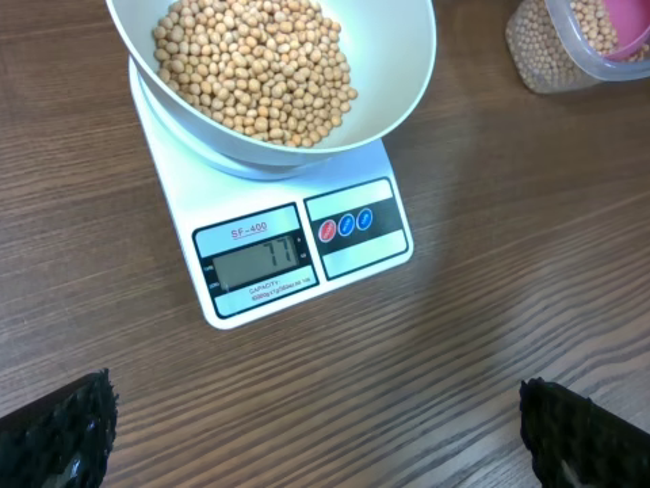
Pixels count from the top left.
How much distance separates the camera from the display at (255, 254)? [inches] Estimated at 10.6 in.
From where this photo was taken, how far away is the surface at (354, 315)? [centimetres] The depth is 30.4 cm.
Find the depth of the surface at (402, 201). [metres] 0.335 m, roughly.
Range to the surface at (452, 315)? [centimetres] Around 33.2 cm.
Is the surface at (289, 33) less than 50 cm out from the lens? Yes
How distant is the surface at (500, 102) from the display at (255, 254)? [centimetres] I get 26.8 cm.
